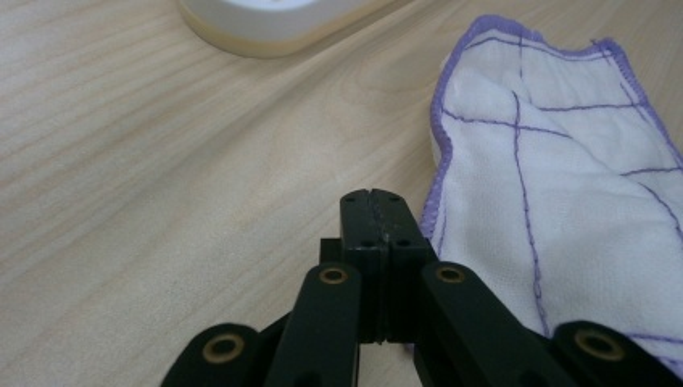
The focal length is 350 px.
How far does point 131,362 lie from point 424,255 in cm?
8.5

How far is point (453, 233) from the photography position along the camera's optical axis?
123 millimetres

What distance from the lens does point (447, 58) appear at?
177mm

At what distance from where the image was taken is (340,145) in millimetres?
146

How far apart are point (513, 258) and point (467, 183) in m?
0.03

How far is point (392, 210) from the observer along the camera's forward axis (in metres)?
0.09

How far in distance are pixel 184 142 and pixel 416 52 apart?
0.13 meters

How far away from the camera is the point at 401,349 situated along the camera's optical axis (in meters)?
0.11

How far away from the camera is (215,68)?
0.15 metres

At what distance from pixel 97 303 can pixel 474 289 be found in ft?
0.33

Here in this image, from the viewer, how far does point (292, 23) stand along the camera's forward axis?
145 mm

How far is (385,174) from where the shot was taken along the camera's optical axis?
0.15m

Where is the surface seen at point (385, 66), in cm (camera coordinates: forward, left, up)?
(17.5, -2.2, 6.3)

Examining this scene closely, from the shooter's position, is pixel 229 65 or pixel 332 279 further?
pixel 229 65

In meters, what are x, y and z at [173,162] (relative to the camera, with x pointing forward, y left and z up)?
(0.124, 0.060, 0.011)

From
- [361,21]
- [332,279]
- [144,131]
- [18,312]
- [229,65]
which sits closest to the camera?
[332,279]

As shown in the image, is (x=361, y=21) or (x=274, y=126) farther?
(x=361, y=21)
